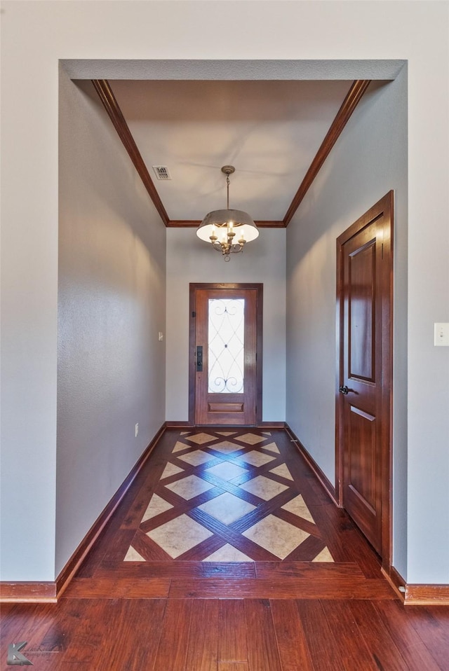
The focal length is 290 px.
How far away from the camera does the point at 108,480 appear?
2.04m

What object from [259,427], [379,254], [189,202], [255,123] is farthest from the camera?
[259,427]

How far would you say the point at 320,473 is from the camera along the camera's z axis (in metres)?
2.56

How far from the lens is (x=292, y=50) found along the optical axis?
1383mm

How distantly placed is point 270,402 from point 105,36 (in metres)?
3.85

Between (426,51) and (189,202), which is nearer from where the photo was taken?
(426,51)

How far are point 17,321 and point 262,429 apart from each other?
3.38 m

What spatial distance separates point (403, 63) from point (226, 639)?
8.94 ft

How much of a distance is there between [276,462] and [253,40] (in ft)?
10.3

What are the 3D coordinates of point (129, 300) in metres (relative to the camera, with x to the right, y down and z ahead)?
(-0.82, -0.30, 2.52)

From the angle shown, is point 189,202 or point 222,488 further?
point 189,202

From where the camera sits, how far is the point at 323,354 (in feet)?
8.29

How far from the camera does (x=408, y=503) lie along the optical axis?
1.40 m

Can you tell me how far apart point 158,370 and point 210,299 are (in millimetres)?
1259

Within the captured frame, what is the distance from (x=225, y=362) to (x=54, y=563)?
9.70ft

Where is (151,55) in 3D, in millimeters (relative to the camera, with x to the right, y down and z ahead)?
(-348, -1330, 1390)

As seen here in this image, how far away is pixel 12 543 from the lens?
1.40 metres

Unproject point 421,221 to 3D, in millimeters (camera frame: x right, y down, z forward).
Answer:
(944, -545, 1400)

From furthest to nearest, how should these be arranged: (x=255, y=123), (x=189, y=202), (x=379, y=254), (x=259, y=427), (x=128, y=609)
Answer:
(x=259, y=427)
(x=189, y=202)
(x=255, y=123)
(x=379, y=254)
(x=128, y=609)

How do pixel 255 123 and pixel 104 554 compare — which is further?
pixel 255 123

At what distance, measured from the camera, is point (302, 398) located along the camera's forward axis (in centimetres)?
328

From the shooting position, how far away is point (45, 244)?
55.3 inches

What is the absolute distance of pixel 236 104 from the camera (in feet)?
6.42
